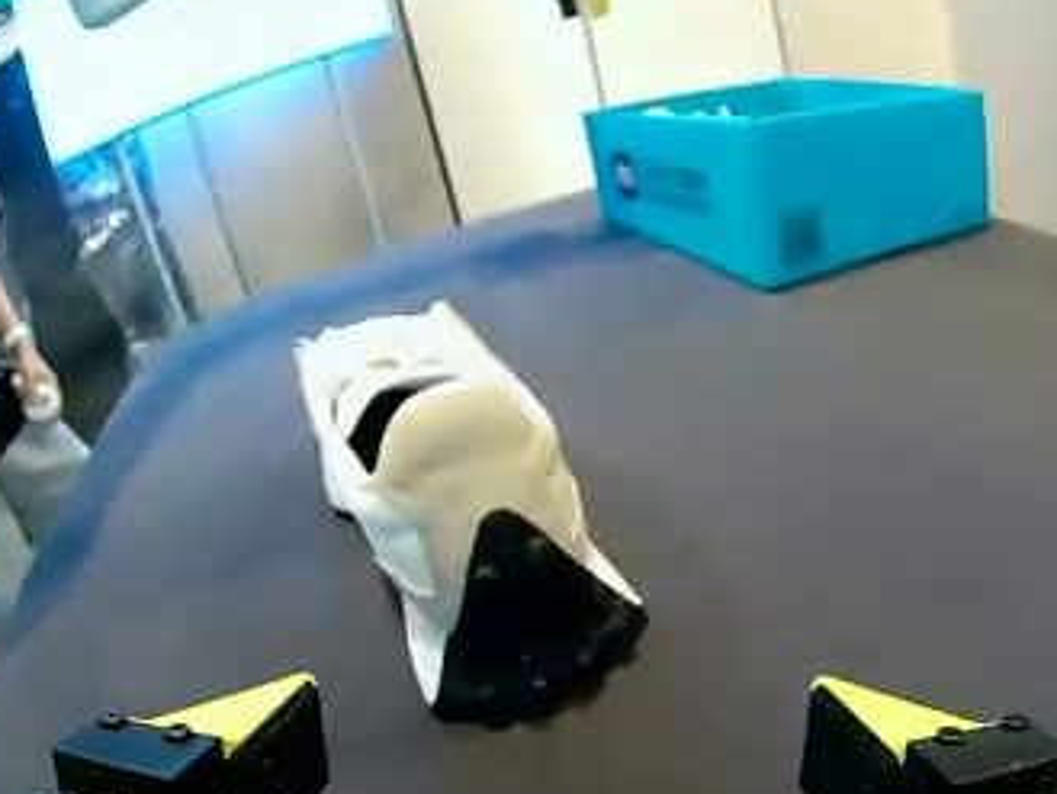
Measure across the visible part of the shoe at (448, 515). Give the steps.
Real size ≈ 7.4 cm
Endpoints: (375, 552), (562, 460)
Size in the image = sqrt((562 - 375)^2 + (552 - 460)^2) = 208 px
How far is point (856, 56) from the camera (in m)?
1.893
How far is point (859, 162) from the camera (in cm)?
49.2
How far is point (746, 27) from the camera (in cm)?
218.5
